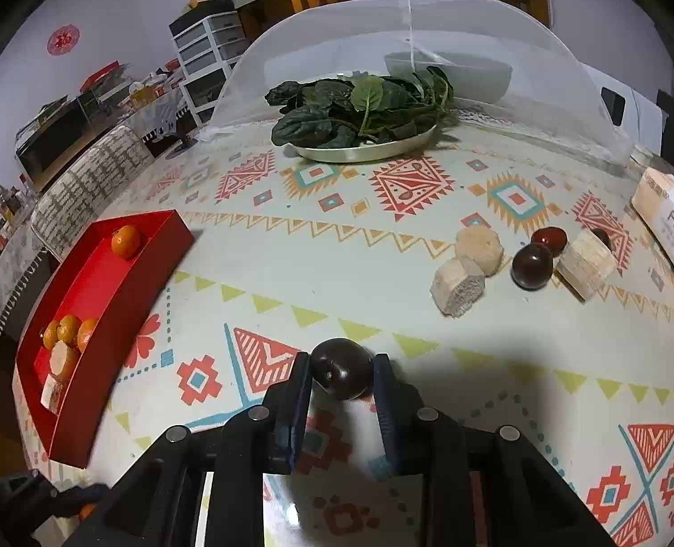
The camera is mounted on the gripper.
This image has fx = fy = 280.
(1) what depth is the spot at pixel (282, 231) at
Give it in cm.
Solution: 20.4 cm
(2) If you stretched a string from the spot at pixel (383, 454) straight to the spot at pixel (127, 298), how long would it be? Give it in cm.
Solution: 19.9 cm
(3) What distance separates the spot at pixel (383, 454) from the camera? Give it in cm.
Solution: 10.0 cm
